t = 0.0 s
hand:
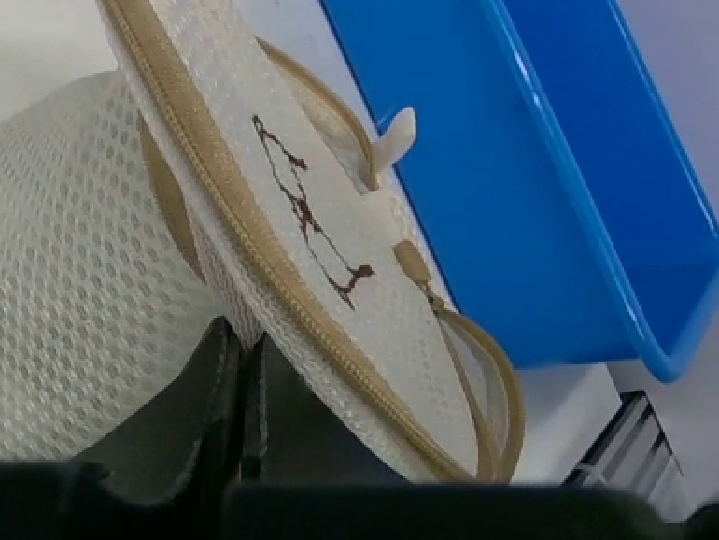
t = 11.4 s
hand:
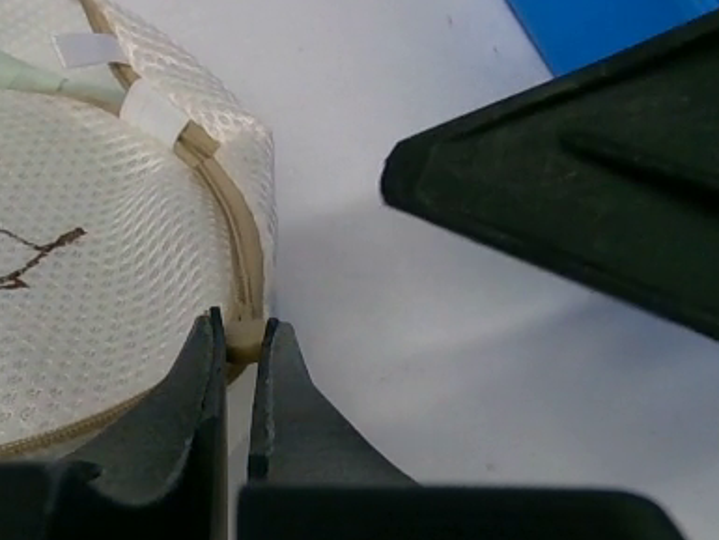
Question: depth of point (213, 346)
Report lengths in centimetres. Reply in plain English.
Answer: Around 12.2 centimetres.

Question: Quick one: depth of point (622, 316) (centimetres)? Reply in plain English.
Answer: Close to 43.7 centimetres.

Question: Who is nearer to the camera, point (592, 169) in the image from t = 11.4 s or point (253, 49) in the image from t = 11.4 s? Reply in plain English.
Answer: Point (592, 169) in the image from t = 11.4 s.

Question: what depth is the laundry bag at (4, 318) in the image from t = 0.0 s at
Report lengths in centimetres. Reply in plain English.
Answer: It's about 16.1 centimetres away.

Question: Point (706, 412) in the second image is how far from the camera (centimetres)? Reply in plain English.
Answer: 42.9 centimetres from the camera.

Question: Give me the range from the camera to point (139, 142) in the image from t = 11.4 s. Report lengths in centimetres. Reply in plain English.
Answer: It's roughly 18.8 centimetres from the lens.

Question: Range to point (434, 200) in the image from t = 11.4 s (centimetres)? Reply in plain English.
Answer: Around 14.5 centimetres.

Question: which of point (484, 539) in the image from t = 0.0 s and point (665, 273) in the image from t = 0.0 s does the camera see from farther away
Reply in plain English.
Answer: Point (665, 273) in the image from t = 0.0 s, by depth.

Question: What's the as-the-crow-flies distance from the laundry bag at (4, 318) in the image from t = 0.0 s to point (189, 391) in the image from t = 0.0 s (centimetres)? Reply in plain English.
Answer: Roughly 8.4 centimetres in a straight line.

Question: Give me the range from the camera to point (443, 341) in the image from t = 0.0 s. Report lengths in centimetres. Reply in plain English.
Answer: Close to 21.2 centimetres.

